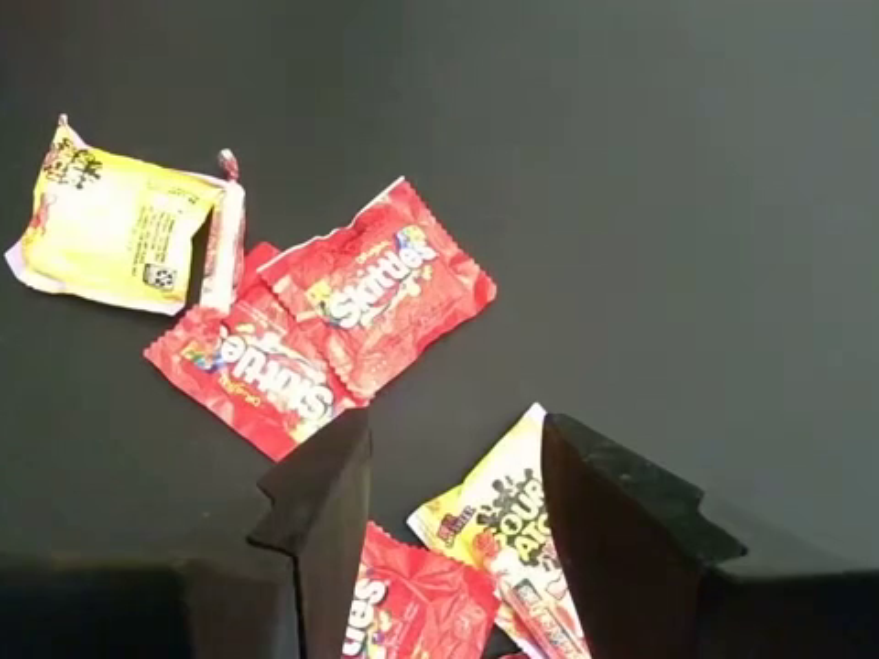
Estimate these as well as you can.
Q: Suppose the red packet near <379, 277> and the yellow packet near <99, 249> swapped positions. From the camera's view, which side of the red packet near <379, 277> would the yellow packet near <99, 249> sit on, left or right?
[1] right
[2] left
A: [1] right
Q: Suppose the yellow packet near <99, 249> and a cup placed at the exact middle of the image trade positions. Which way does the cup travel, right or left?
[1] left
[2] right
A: [1] left
